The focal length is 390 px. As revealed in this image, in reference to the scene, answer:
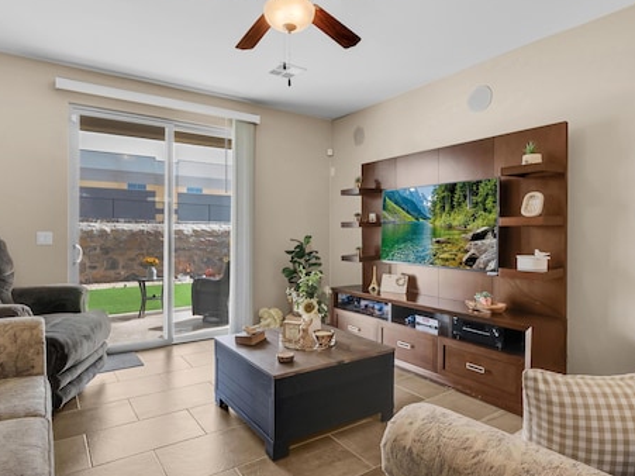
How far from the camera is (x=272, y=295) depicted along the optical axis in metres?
4.63

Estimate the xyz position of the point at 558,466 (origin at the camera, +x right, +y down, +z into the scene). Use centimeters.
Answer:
(47, 45, 77)

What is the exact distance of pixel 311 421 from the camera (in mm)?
2092

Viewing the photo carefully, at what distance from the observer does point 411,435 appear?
93 cm

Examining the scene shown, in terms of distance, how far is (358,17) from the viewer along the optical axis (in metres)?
2.59

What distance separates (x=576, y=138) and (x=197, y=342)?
12.6 ft

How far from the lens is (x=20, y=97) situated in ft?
10.6

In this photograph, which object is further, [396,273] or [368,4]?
[396,273]

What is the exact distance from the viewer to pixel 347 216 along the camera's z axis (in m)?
4.75

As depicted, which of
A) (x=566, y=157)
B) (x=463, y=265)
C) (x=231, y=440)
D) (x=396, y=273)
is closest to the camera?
(x=231, y=440)

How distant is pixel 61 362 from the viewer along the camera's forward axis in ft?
7.49

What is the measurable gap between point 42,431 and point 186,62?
2.95m

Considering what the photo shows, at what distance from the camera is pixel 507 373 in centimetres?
258

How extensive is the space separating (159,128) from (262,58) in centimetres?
143

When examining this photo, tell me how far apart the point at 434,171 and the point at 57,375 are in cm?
323

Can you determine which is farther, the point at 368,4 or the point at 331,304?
the point at 331,304

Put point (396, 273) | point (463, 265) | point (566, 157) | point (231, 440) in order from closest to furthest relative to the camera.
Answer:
point (231, 440)
point (566, 157)
point (463, 265)
point (396, 273)

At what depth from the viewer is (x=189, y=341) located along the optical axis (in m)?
4.10

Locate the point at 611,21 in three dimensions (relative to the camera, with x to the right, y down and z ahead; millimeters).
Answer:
(1929, -1420, 2521)

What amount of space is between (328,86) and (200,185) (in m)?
1.71

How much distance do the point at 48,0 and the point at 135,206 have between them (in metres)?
1.84

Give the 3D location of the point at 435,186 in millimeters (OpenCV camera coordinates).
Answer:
(1065, -466, 3482)

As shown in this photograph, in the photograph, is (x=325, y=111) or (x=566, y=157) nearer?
(x=566, y=157)
